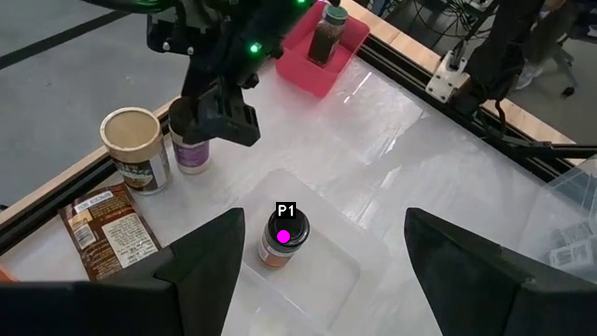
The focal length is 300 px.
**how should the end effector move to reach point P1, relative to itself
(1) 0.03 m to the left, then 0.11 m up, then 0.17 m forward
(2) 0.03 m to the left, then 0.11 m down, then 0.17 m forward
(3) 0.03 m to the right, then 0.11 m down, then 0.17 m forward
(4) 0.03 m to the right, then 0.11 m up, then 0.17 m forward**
(2)

